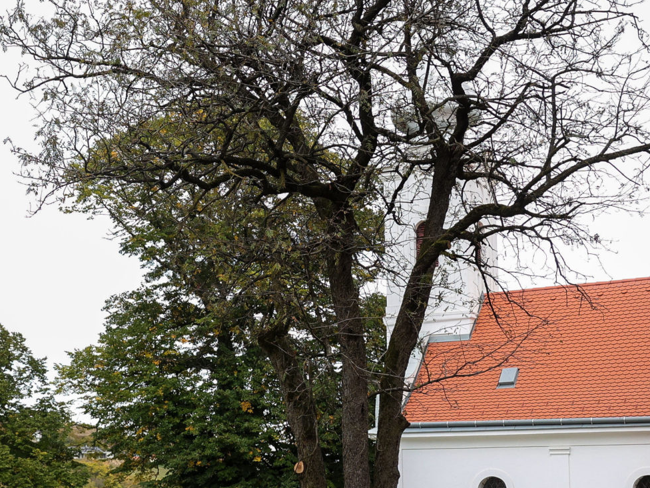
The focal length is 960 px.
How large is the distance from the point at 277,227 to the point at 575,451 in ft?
50.5

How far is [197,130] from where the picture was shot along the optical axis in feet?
40.6

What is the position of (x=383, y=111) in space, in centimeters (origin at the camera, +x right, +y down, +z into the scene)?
(80, -189, 1430)

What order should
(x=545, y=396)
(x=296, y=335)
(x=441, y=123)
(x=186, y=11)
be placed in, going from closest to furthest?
(x=186, y=11) → (x=441, y=123) → (x=296, y=335) → (x=545, y=396)

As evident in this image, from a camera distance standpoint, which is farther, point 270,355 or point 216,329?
point 216,329

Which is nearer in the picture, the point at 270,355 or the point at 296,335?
the point at 270,355

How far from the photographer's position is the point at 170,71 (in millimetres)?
12309

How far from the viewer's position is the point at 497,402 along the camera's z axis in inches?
1087

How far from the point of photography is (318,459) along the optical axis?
44.4 feet

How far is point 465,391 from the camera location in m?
28.3

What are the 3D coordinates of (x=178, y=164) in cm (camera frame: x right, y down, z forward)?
(-193, -104, 1250)

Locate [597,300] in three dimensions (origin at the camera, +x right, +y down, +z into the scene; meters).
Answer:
(7.71, 1.68, 29.06)

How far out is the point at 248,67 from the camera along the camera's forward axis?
475 inches

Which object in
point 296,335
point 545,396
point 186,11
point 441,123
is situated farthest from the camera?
point 545,396

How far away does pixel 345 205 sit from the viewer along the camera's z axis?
42.9 ft

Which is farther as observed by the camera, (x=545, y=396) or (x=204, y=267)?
(x=545, y=396)

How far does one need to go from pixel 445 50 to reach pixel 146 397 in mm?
20076

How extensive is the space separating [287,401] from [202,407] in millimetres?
17610

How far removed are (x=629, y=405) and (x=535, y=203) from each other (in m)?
13.7

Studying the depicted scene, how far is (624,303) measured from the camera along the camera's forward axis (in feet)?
93.9

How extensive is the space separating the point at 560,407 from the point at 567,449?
3.66 ft

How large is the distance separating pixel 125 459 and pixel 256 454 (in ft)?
16.0

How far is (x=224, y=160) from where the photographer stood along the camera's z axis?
39.8 feet
